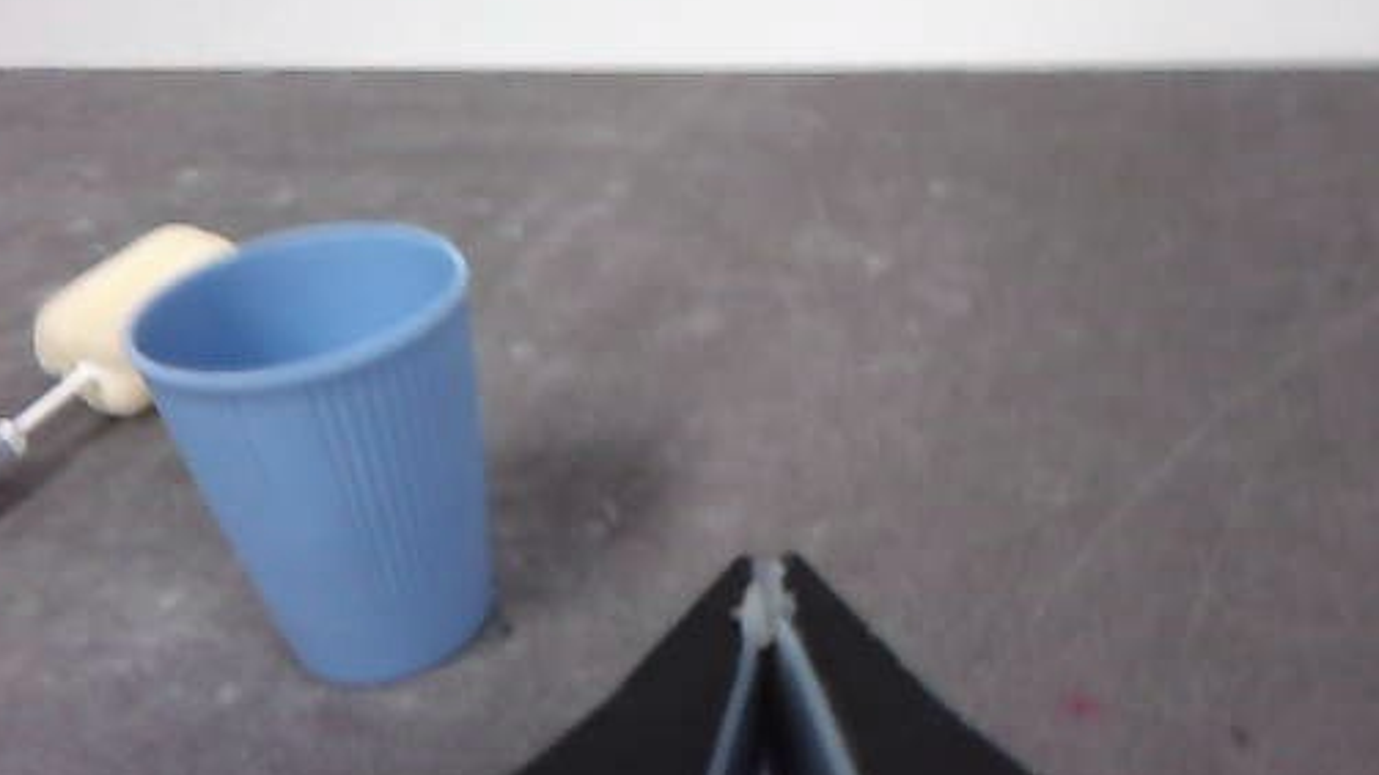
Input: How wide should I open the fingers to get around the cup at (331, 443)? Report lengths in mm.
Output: 65 millimetres.
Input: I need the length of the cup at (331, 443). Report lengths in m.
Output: 0.119 metres.
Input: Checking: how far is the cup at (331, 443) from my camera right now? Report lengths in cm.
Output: 26.3 centimetres.
